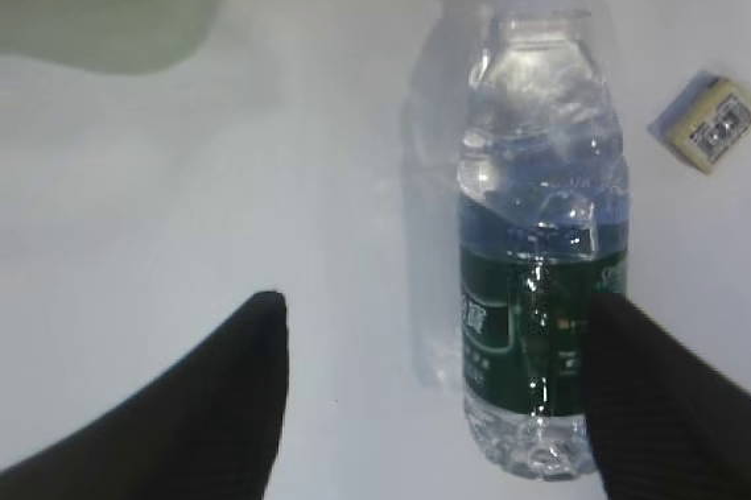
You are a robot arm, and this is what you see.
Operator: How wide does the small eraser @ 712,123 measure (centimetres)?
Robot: Maybe 2.2 centimetres.
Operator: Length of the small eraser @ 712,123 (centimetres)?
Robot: I'd say 3.3 centimetres.
